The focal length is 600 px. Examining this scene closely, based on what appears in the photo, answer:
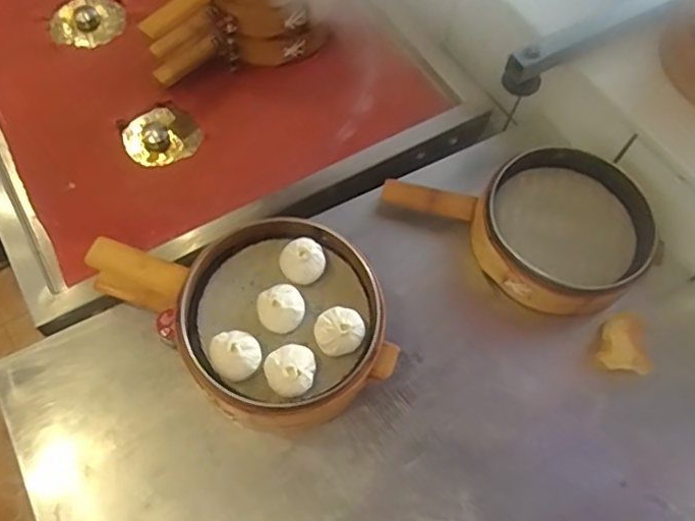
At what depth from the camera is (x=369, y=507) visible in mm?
554

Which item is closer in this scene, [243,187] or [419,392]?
[419,392]

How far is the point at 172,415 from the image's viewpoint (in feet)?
1.908

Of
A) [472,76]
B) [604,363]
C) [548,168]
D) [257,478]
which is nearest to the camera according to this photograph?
[257,478]

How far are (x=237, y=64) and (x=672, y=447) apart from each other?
669 millimetres

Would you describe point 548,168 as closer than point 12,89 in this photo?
Yes

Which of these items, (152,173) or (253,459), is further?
(152,173)

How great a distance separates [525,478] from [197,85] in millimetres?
614

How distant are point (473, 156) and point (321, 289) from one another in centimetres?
31.6

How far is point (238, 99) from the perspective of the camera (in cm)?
79.6

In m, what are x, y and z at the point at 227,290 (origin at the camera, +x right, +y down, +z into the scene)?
(-0.115, 0.029, 0.564)

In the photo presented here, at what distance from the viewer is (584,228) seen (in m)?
0.668

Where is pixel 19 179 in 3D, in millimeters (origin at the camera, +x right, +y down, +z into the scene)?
(-414, -102, 728)

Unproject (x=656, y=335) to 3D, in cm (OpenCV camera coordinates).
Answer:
(34.6, 8.4, 70.0)

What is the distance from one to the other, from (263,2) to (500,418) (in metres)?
0.555

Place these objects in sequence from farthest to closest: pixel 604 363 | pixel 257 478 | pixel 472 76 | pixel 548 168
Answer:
pixel 472 76, pixel 548 168, pixel 604 363, pixel 257 478

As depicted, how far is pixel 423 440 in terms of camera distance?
58.7cm

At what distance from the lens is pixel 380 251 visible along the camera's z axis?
0.694 meters

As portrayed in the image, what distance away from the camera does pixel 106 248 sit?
57.5 cm

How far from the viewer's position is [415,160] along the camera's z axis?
77.1 centimetres

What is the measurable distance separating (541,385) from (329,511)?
24.8 cm

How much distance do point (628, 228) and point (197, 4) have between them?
0.557m

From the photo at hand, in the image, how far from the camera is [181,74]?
79.1 cm
